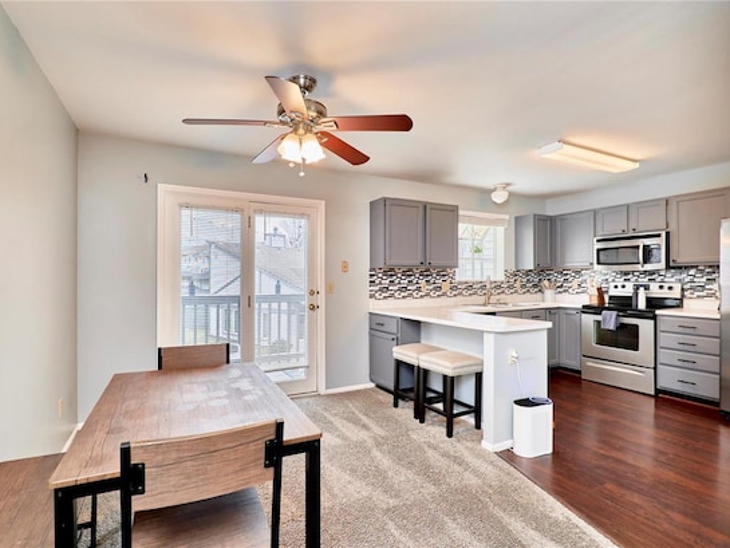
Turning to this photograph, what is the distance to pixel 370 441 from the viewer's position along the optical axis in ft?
9.54

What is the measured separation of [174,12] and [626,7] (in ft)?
6.45

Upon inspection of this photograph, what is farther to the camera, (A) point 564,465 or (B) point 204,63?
(A) point 564,465

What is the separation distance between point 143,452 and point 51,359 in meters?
1.92

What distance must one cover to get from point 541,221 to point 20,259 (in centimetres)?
560

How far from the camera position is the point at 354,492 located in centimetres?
224

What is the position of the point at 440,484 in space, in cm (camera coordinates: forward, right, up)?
(234, 45, -127)

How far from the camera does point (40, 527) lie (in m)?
1.20

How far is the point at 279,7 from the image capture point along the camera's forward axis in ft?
5.42

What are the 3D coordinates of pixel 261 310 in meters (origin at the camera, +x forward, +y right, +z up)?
(3.76, -1.03, -0.36)

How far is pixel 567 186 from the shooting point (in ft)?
16.6

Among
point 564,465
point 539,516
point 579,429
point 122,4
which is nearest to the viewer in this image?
point 122,4

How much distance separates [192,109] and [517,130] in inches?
97.2

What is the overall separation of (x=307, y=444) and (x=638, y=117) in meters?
3.17

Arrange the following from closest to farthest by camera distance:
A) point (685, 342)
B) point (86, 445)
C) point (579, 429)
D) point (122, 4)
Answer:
point (86, 445)
point (122, 4)
point (579, 429)
point (685, 342)

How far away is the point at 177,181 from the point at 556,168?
3.82 meters

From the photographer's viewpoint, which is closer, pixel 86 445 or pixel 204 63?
pixel 86 445

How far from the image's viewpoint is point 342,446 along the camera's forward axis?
282 centimetres

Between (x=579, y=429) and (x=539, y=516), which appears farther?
(x=579, y=429)

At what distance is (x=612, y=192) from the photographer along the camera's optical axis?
5132 mm

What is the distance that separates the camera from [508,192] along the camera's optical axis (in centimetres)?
523

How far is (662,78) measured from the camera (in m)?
2.31

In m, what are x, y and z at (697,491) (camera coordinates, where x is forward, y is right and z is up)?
(2.30, 1.92, -1.26)
